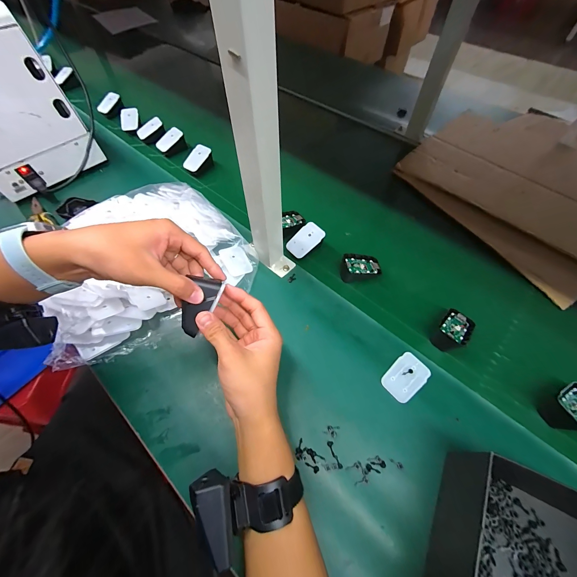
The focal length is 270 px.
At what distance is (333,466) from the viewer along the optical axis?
32.6cm

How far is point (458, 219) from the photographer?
55.4 centimetres

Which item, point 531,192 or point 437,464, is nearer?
point 437,464

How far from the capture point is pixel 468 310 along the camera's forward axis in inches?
17.21

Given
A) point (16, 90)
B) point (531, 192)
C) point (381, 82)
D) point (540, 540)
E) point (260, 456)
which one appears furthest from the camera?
point (381, 82)

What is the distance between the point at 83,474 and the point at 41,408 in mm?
362

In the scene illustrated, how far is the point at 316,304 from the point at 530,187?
55.6cm

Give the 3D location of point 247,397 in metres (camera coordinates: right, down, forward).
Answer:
(-0.040, 0.108, 0.263)

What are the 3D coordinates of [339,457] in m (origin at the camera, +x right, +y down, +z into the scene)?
(0.063, 0.212, 0.332)

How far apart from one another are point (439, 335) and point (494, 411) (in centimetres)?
11.7

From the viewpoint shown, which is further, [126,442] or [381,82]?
[381,82]

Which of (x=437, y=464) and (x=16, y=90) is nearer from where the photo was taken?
(x=437, y=464)

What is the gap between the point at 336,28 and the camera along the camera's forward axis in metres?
1.14

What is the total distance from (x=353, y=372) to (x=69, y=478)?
0.48 metres

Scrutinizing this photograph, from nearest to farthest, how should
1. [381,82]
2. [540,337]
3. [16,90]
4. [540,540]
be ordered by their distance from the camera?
1. [540,540]
2. [540,337]
3. [16,90]
4. [381,82]

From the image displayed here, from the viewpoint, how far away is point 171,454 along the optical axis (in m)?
0.34

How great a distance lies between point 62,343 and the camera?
38.8 cm

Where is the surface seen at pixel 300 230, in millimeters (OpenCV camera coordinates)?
(22, -108, 494)

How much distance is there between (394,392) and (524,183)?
574 mm

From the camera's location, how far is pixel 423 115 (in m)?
0.66

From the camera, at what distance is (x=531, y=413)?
0.36 metres

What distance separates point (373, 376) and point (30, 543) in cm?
53.3

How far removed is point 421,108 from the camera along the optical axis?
659mm
